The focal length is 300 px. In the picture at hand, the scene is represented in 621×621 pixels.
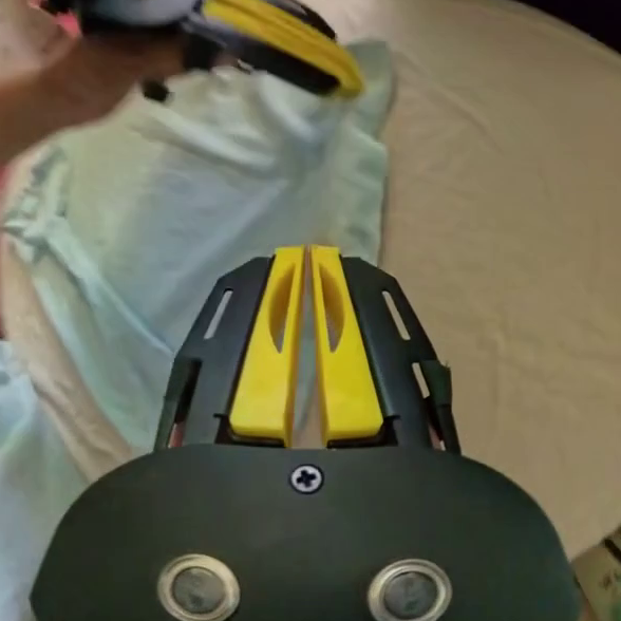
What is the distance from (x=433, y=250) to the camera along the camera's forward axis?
0.587 feet

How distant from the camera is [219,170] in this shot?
0.753ft

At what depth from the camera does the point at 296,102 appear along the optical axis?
216mm

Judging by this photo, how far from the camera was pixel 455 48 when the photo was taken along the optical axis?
0.175 metres

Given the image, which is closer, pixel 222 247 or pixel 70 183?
pixel 222 247

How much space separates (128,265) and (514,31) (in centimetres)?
44.5

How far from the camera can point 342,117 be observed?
19.9 centimetres

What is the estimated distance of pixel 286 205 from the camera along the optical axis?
0.206 m

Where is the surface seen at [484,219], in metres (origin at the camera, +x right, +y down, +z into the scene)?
(0.115, -0.055, 0.170)

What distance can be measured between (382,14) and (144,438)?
0.468 meters

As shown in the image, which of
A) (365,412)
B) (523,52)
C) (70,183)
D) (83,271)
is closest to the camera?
(365,412)

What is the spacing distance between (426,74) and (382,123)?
0.066 meters

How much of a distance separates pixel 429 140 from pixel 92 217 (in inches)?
14.31

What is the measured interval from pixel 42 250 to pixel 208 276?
316mm

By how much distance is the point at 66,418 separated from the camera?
0.905 ft

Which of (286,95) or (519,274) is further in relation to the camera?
(286,95)

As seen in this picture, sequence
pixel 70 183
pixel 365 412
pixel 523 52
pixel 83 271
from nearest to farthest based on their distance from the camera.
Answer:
pixel 365 412 → pixel 523 52 → pixel 83 271 → pixel 70 183

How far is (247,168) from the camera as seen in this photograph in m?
0.221

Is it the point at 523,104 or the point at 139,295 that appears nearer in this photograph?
the point at 523,104

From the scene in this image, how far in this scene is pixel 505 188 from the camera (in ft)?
0.543

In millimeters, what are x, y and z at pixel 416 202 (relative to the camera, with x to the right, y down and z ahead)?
(72, -70, 183)

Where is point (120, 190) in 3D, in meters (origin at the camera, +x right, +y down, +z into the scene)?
(-0.212, -0.125, 0.270)

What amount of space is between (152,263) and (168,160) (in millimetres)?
110
